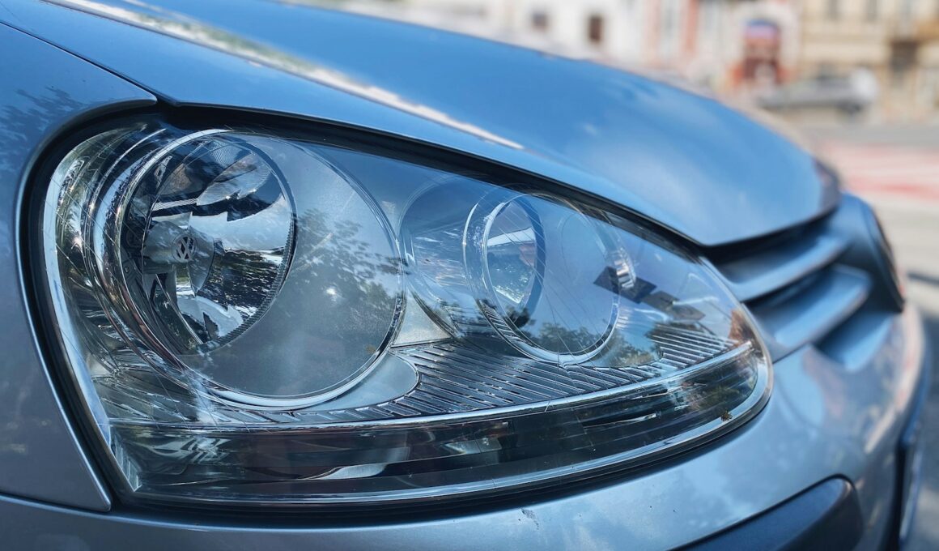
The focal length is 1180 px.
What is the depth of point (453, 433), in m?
0.69
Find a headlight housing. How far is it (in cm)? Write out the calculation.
Position in the image: (373, 322)
Edges: (46, 276), (767, 373)
Apparent size = √((767 - 46)² + (373 - 276)²) = 727 px
Physical size ≈ 42.0 cm
Depth = focal length · physical size / apparent size = 1180 · 42.0 / 727 = 68.2 cm
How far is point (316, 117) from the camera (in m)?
0.71
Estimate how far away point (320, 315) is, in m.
0.68
